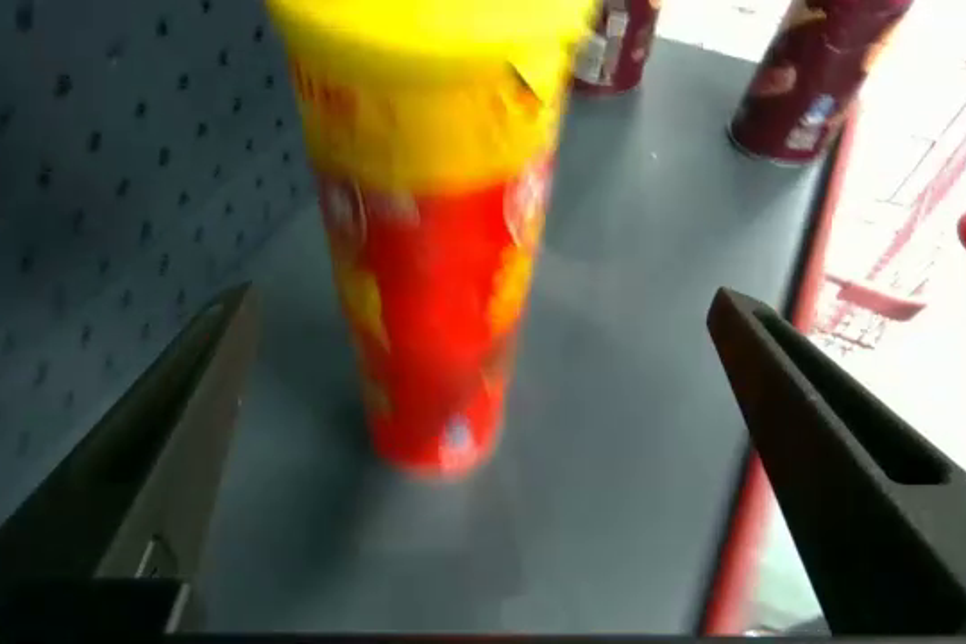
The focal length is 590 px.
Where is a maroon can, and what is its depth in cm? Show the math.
Pixel: (832, 36)
Edges: (771, 43), (856, 92)
Span in the image = √((856 − 771)² + (92 − 43)²) = 98 px
Physical span ≈ 6.0 cm
Depth = focal length × physical span ÷ span in the image = 590 × 6.0 ÷ 98 = 36.1 cm
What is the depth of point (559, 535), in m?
0.242
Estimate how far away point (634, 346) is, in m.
0.295
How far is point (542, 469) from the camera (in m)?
0.260
